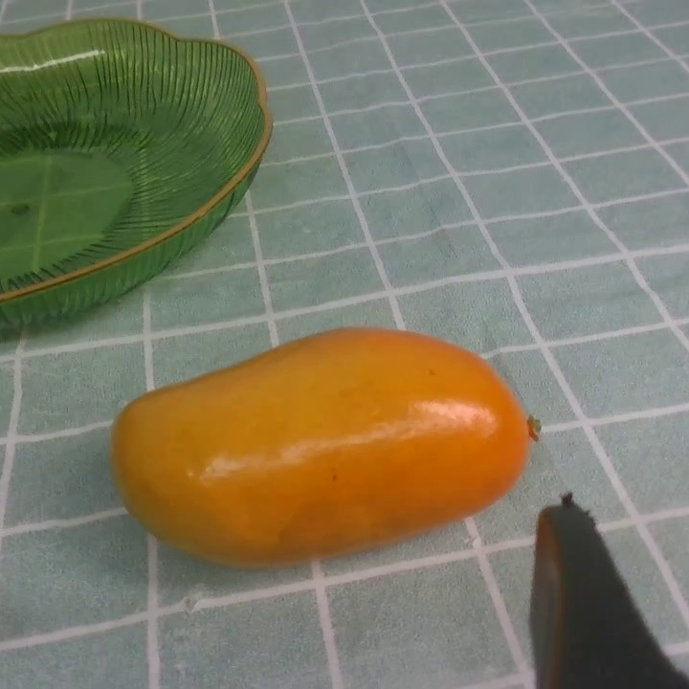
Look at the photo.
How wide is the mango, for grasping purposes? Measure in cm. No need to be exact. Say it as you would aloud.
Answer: six centimetres
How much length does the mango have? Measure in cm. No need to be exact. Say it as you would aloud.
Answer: eleven centimetres
